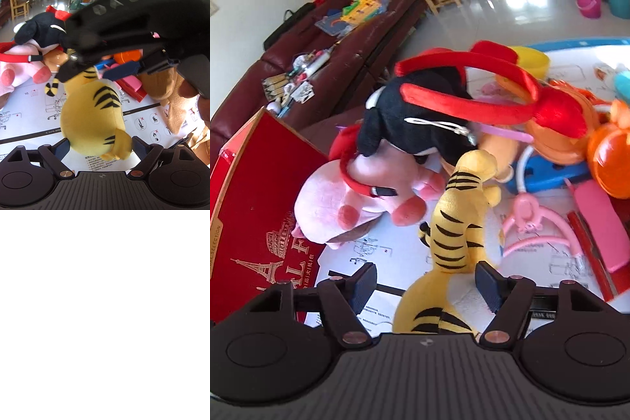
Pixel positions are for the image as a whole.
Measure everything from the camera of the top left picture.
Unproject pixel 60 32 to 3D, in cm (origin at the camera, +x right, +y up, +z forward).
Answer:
(-8.3, 13.7, 18.6)

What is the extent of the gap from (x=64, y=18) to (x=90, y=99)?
16.6 centimetres

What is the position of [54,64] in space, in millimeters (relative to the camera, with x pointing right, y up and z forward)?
(-120, 97, 257)

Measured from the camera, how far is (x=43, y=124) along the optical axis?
0.210 meters

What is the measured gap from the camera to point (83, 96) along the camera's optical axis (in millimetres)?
134

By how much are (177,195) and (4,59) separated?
0.255m

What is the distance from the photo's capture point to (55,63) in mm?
254

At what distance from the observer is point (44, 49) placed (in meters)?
0.207

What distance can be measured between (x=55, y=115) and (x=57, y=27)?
0.569 feet

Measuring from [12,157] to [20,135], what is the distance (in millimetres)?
156

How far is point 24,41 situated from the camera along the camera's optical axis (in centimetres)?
15.2

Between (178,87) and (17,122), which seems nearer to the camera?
(17,122)

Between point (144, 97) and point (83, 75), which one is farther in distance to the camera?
point (144, 97)

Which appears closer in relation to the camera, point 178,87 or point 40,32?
point 40,32

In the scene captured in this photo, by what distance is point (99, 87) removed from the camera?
13.6 cm

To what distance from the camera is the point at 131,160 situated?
8.42 inches

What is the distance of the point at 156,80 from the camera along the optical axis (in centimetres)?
26.0
